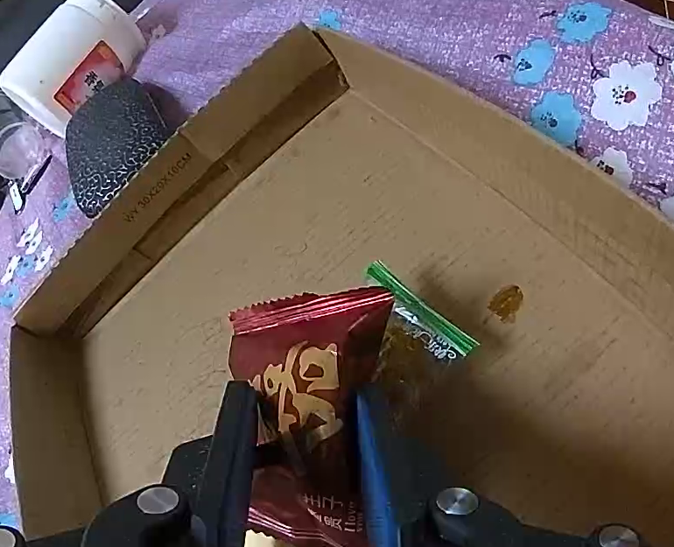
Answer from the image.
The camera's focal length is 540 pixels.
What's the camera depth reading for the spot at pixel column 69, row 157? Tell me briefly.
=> Estimated at 296 mm.
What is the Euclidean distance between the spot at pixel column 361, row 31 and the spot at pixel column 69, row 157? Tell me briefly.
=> approx 190 mm
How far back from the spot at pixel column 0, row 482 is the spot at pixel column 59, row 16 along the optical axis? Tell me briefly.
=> Close to 129 mm.
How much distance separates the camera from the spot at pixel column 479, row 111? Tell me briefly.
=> Around 150 mm.
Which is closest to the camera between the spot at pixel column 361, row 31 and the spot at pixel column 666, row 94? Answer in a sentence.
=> The closer one is the spot at pixel column 666, row 94.
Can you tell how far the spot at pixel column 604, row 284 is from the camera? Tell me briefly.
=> Approximately 141 mm.
